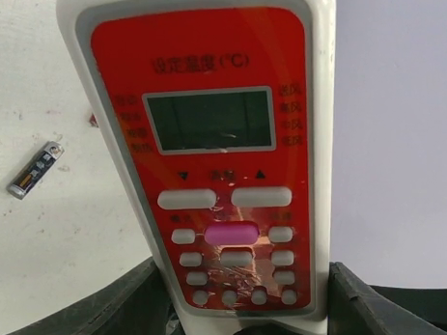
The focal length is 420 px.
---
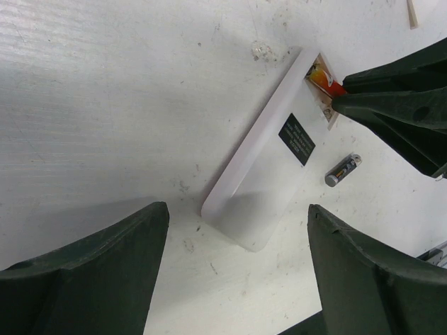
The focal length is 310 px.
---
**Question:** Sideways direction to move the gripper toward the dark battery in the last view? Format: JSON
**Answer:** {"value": "right"}

